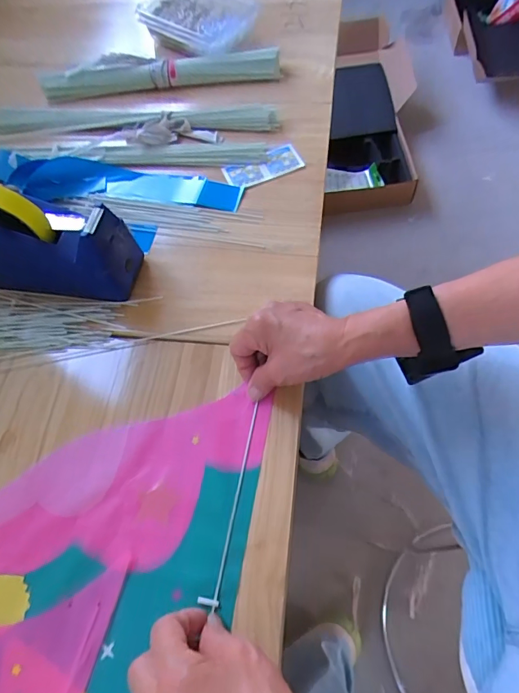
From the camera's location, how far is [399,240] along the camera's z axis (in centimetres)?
119.7

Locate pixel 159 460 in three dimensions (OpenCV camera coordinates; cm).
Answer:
(-9.4, 10.6, 41.3)

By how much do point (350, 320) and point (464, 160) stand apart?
1116 millimetres

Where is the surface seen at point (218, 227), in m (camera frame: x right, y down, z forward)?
(-0.050, -0.144, 0.537)

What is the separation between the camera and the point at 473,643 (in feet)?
1.362

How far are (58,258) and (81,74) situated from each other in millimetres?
384

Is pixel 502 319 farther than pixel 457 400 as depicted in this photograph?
No

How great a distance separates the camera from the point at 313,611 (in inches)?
32.20

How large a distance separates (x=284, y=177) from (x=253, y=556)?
17.06 inches

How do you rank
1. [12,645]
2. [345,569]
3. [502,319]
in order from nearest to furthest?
[502,319] → [12,645] → [345,569]

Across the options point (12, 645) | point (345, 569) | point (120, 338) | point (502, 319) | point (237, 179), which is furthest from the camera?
point (345, 569)

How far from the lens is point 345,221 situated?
44.62 inches

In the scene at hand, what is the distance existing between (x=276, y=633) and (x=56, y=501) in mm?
223

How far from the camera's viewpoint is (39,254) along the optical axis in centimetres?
45.0

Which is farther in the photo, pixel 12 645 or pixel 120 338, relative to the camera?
pixel 120 338

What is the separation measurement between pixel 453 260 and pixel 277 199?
0.921 meters

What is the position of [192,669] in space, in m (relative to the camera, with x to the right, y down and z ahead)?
(-0.042, 0.200, 0.275)

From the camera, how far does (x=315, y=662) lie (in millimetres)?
658

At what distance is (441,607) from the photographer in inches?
30.54

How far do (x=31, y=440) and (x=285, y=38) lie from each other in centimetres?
68.9

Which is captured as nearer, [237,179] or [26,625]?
[26,625]

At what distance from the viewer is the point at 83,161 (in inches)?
23.28

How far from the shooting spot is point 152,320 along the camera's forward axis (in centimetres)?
48.7
